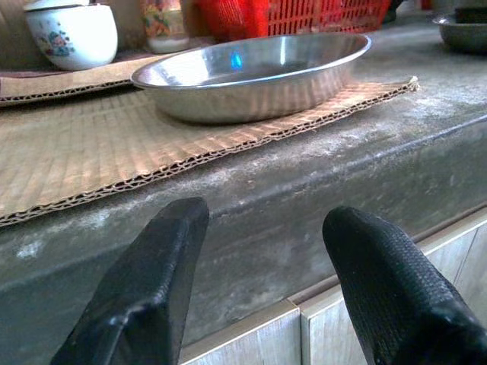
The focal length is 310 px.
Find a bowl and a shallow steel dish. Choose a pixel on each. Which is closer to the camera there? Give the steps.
Bowl: pixel (74, 36), depth ≈ 42.7 cm
Shallow steel dish: pixel (247, 87), depth ≈ 16.0 cm
Depths: 16.0 < 42.7
Answer: shallow steel dish
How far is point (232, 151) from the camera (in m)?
0.15
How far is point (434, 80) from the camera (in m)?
0.25
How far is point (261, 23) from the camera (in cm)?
43.1
